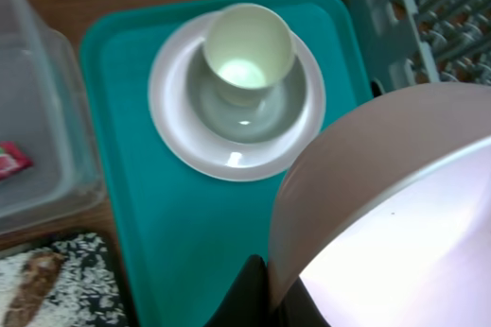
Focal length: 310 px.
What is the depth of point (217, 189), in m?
0.332
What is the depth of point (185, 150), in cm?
31.6
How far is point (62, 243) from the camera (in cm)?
30.2
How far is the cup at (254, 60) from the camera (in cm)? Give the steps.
Physical size: about 7.4 cm
Edge pixels: (215, 21), (278, 84)
Apparent size = sqrt((278 - 215)^2 + (84 - 21)^2) = 89 px
Depth = focal length * physical size / apparent size = 310 * 7.4 / 89 = 25.8 cm
